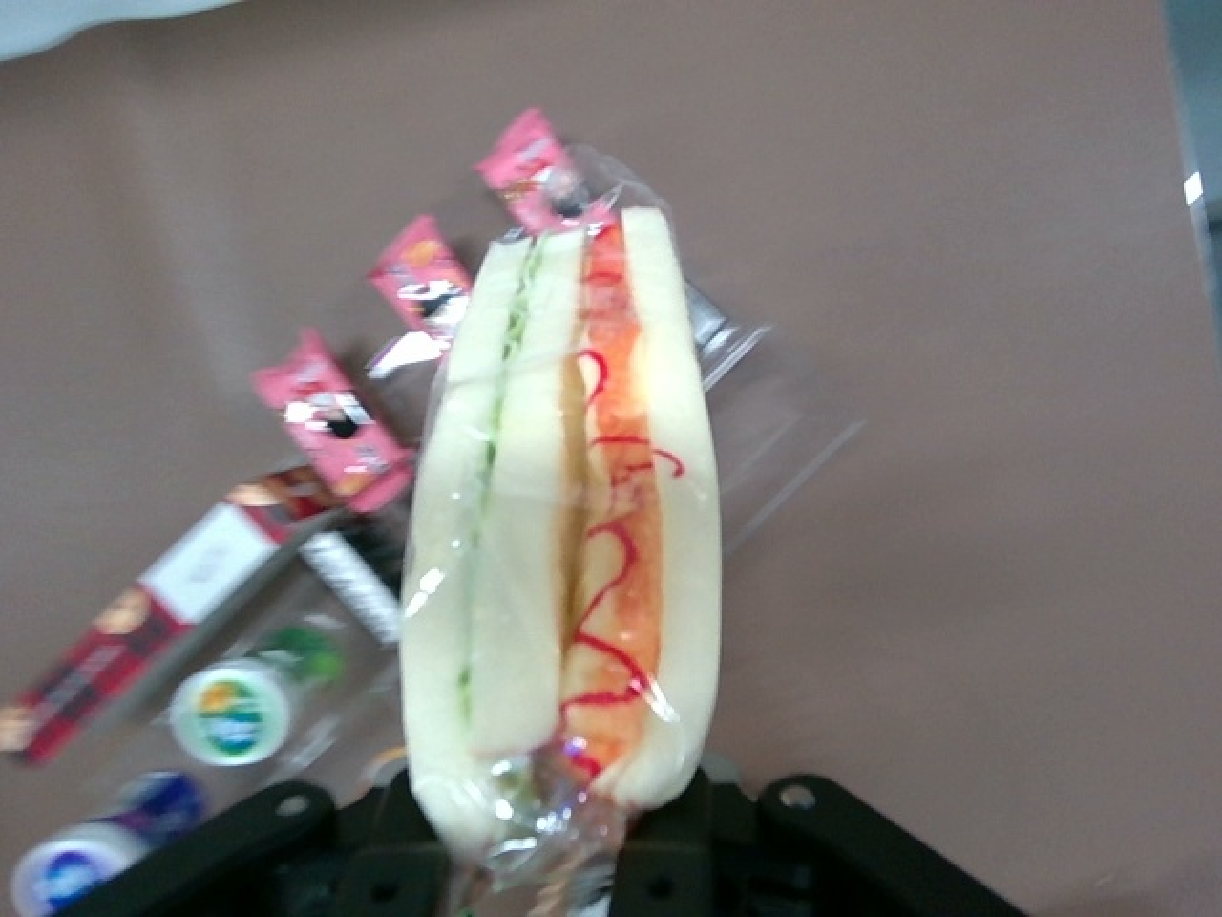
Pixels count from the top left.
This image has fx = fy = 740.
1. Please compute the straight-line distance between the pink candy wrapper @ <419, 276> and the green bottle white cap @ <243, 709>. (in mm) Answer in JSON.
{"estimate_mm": 277}
